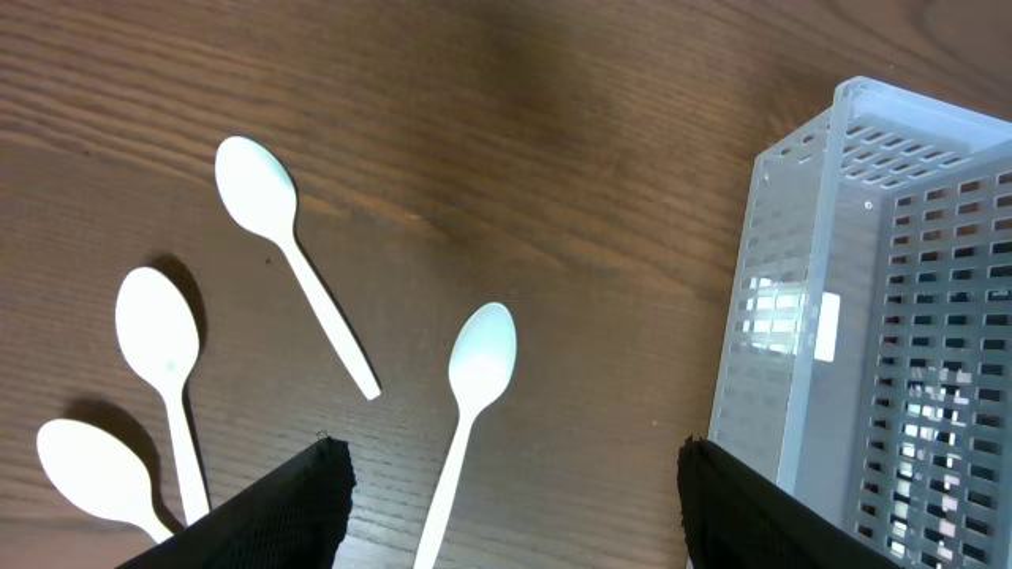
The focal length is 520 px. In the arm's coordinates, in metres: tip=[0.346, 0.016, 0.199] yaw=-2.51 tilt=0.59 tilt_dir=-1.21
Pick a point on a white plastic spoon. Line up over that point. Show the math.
White plastic spoon: pixel (483, 356)
Where the gripper would land: (443, 379)
Gap right in the image ~ 0.022 m
Gap up in the image ~ 0.013 m
Image right, in the arm's axes = (cos(yaw), sin(yaw)) = (cos(-2.51), sin(-2.51)) = (-0.807, -0.590)
Image up, in the arm's axes = (-sin(yaw), cos(yaw)) = (0.590, -0.807)
Move = gap right * image right + gap up * image up = 0.022 * (-0.807, -0.590) + 0.013 * (0.590, -0.807) = (-0.010, -0.023) m
Goal = tip + move = (0.346, 0.016) + (-0.010, -0.023) = (0.336, -0.007) m
Distance to move = sqrt((-0.010)**2 + (-0.023)**2) = 0.025 m
Lined up before the move (within 0.02 m)? 0.025 >= 0.02, so no
